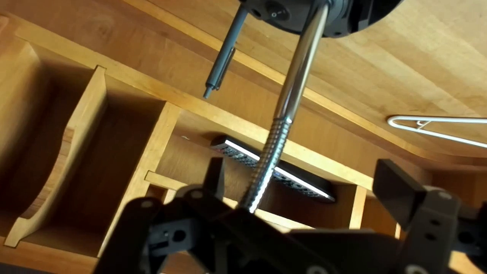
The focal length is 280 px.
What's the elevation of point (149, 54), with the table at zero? Its height is 5.6cm.
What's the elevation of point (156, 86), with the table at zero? It's 15.2cm up.
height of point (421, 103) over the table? It's 0.0cm up.
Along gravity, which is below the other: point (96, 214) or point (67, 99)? It's point (67, 99).
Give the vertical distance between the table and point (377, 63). It's 0.0cm up.
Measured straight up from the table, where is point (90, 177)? Its height is 25.9cm.
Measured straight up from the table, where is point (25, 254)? Its height is 33.3cm.
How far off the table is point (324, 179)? It's 16.3cm up.
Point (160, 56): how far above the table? Its height is 5.1cm.
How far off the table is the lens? The camera is at 25.9cm.
